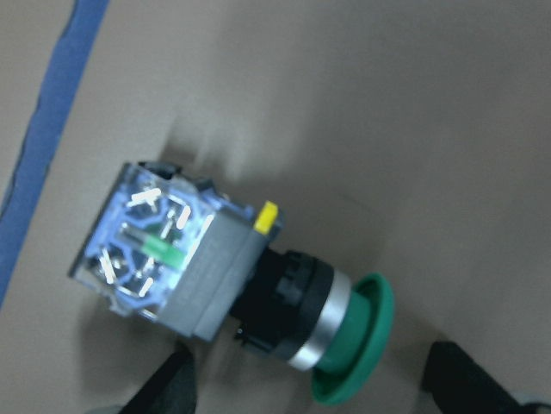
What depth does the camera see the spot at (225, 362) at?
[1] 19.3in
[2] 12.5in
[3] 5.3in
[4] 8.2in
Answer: 3
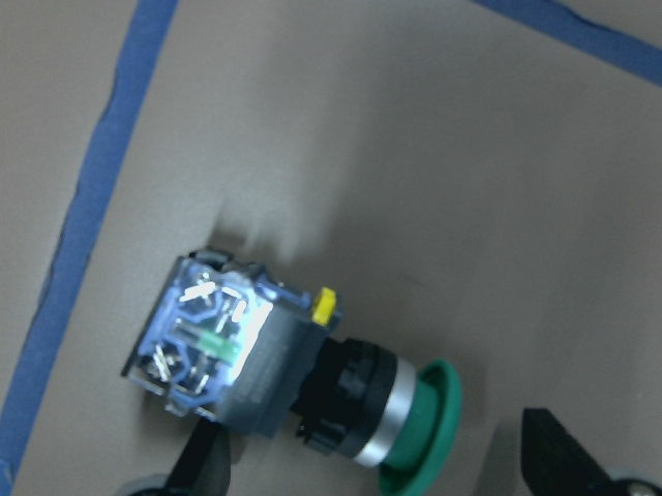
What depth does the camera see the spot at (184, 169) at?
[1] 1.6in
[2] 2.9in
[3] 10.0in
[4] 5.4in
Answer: 4
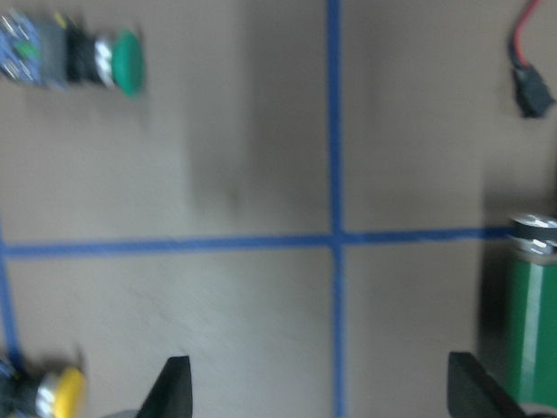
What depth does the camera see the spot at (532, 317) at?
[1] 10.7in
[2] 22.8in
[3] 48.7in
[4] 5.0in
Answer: 1
